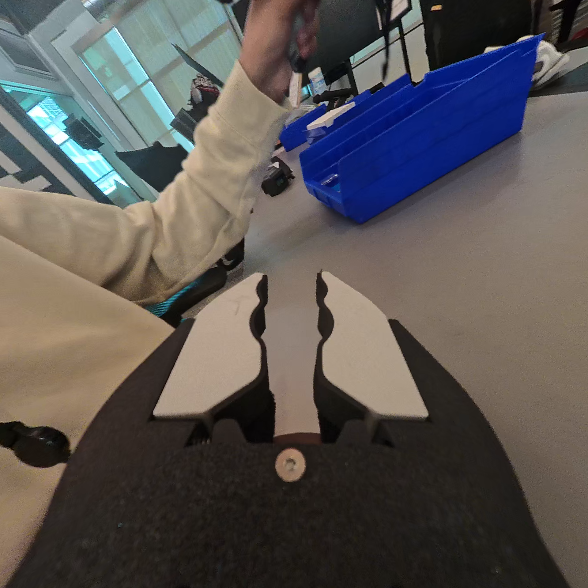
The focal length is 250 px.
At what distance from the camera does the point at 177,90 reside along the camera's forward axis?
4135 mm

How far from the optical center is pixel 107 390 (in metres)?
0.255

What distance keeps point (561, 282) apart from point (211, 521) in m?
0.256

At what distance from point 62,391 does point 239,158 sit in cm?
33.6

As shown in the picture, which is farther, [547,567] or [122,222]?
[122,222]

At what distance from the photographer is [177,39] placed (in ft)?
12.457

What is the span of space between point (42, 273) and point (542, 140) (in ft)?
2.030

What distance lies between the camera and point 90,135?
9.567 feet

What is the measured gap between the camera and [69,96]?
11.772ft

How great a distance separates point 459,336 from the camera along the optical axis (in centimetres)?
18.8

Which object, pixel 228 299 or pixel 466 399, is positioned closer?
pixel 466 399

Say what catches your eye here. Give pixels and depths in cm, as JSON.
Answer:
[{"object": "cream sleeve", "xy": [190, 190], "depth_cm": 37.2}]

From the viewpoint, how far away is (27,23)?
123.88 inches

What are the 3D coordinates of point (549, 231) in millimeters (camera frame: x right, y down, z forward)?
(225, -55, 217)

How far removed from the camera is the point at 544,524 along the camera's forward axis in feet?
0.361

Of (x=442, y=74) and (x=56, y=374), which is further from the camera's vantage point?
(x=442, y=74)

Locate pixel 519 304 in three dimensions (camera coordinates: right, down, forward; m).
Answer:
(0.168, 0.008, 0.184)

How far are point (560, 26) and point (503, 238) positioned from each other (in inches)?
71.85
